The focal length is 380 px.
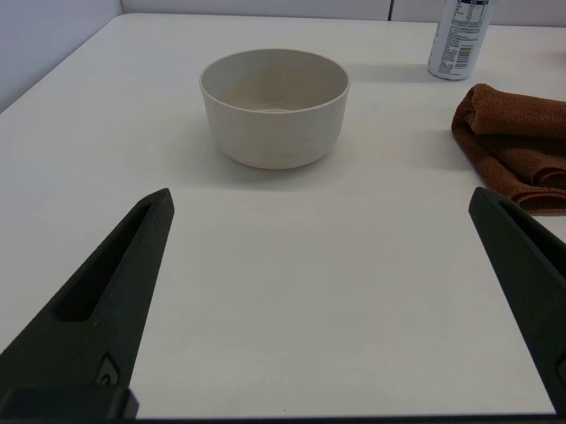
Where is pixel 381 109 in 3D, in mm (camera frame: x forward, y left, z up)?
(371, -97, 100)

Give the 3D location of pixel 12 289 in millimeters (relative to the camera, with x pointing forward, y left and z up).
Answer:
(218, 152, -44)

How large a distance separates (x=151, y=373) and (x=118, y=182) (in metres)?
0.159

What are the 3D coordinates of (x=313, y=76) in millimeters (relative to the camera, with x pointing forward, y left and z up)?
(326, -26, 116)

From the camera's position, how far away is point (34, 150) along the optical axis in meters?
0.323

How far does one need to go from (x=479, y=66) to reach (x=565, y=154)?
0.221m

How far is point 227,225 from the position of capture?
254 mm

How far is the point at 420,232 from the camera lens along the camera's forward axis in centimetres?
24.7

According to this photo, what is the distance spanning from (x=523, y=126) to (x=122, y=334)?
300mm

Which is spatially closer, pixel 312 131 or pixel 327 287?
pixel 327 287

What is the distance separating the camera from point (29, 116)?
36.5 centimetres

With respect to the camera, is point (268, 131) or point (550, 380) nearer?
point (550, 380)

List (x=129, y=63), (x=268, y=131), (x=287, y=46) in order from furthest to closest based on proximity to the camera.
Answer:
(x=287, y=46) → (x=129, y=63) → (x=268, y=131)

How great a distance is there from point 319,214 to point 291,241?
31mm

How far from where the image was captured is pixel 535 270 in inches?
3.36

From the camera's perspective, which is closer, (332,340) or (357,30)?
(332,340)

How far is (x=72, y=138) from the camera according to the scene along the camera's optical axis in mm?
335

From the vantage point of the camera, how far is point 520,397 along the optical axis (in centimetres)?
16.7

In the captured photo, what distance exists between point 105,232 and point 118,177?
0.193ft

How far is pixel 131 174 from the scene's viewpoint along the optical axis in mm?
297

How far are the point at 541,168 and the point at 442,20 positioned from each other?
0.212 metres

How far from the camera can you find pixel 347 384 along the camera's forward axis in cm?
17.5

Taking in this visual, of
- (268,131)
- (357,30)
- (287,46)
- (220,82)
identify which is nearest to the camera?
(268,131)
